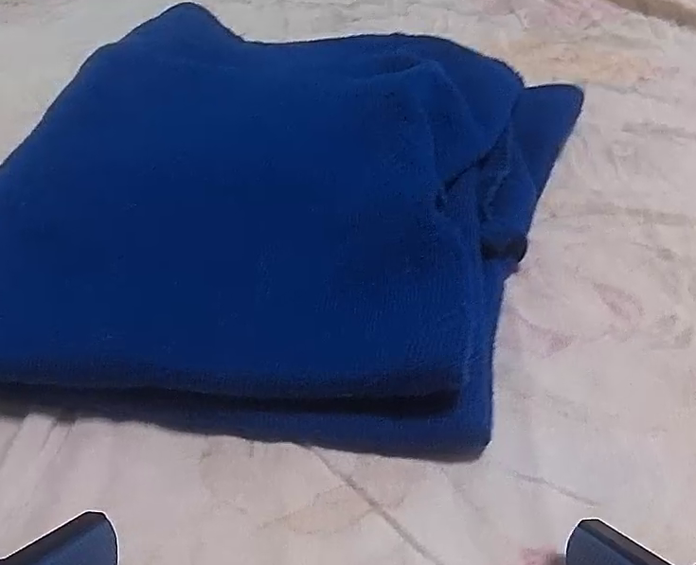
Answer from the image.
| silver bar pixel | not in the image |
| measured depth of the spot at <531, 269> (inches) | 10 |
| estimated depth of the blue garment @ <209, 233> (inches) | 9 |
